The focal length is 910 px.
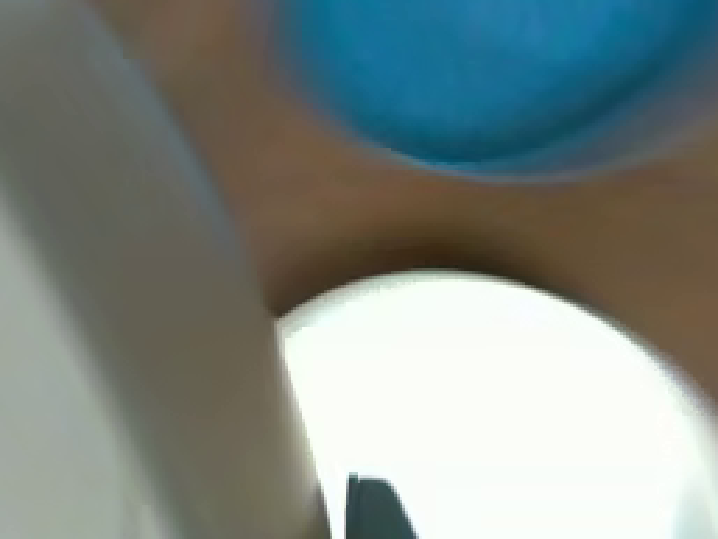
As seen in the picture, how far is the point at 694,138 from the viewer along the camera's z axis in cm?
35.9

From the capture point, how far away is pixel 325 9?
0.420m

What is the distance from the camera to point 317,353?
0.368 meters

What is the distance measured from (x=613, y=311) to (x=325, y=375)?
117 mm

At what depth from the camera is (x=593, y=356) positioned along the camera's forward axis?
354 mm

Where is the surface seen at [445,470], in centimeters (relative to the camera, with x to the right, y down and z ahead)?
(3.4, 8.0, 37.6)

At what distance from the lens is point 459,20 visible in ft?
1.304

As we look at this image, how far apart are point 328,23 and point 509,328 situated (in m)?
0.166

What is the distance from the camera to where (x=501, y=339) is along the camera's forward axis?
36.8cm

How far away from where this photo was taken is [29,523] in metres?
0.121

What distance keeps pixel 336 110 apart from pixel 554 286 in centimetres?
12.7

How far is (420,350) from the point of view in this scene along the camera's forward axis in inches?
14.90

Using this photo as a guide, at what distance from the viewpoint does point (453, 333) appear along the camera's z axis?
37.2 cm

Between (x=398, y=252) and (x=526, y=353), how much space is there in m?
0.070

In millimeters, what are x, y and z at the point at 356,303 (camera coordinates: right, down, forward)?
(-2, 12, 353)

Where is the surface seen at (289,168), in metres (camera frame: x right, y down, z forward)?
(-0.033, -0.048, 0.424)
